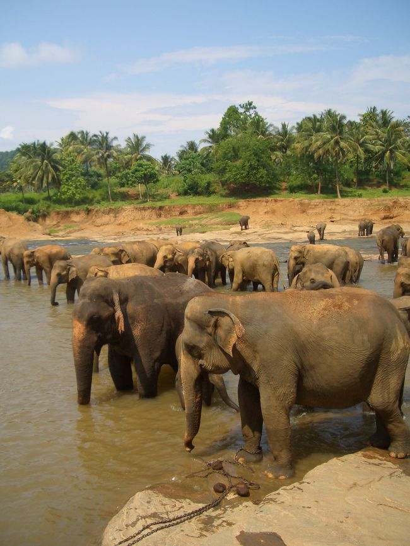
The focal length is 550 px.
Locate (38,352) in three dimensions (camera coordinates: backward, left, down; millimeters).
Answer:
(-10297, 3116, 1496)

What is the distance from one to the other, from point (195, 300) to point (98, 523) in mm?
2016

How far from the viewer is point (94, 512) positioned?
471 centimetres

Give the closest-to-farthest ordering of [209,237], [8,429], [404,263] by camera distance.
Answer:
[8,429]
[404,263]
[209,237]

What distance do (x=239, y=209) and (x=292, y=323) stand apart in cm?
4577

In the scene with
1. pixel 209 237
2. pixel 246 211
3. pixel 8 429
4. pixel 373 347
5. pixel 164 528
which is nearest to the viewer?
pixel 164 528

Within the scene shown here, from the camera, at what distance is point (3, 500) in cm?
500

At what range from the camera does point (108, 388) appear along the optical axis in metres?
7.85

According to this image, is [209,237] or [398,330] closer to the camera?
[398,330]

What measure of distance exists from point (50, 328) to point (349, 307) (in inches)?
355

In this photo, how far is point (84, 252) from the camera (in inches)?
1363

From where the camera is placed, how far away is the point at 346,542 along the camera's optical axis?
3.42 metres

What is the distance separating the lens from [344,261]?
15680mm

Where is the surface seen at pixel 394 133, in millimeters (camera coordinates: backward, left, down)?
(-49844, -17203, -12623)

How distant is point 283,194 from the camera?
53031mm

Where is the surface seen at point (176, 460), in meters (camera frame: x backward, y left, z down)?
(-5.50, 0.28, 1.88)

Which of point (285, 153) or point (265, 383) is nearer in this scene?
point (265, 383)

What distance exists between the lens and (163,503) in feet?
14.4

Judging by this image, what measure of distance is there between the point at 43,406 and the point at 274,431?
381cm

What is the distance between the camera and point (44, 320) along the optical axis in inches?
528

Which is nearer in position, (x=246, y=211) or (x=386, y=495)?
(x=386, y=495)

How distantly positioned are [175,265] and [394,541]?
12.9 m

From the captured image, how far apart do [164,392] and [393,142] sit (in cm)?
4764
